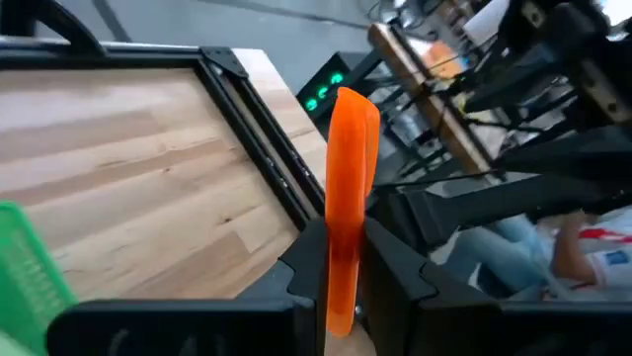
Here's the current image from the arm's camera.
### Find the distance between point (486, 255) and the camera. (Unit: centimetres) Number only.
164.2

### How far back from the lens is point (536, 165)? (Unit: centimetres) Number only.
17.7

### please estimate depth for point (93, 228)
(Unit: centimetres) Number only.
28.8

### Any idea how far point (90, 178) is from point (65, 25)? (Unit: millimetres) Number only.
166

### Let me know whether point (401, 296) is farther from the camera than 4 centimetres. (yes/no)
yes

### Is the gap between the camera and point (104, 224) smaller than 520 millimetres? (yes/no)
yes

